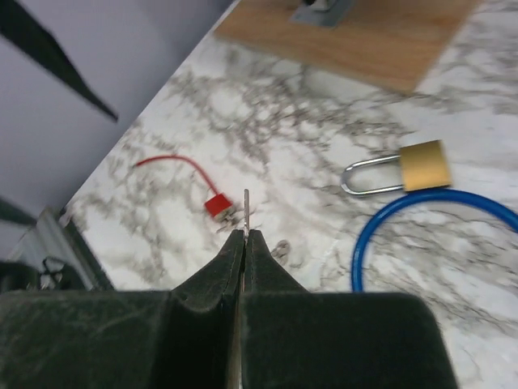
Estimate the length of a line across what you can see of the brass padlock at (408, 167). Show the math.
Physical span ≈ 11.7 cm
Endpoints: (340, 177), (446, 162)
Span in the image = √((446 - 340)² + (177 - 162)²) = 107 px
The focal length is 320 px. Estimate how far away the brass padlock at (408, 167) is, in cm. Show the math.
Distance = focal length × physical span / span in the image = 320 × 11.7 / 107 = 35.0 cm
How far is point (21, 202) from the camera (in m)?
0.647
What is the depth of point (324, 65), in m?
0.485
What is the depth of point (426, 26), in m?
0.428
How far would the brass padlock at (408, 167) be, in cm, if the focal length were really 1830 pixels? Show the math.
Distance = focal length × physical span / span in the image = 1830 × 11.7 / 107 = 200.1 cm
